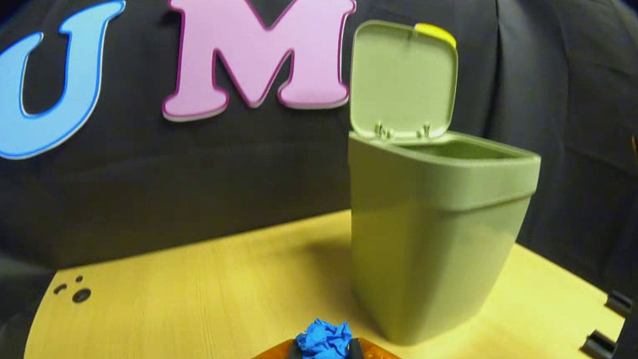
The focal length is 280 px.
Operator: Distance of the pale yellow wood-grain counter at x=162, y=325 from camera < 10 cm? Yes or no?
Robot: No.
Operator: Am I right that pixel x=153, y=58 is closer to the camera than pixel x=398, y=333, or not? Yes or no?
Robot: No.
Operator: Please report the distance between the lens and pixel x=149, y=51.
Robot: Roughly 34.3 cm.
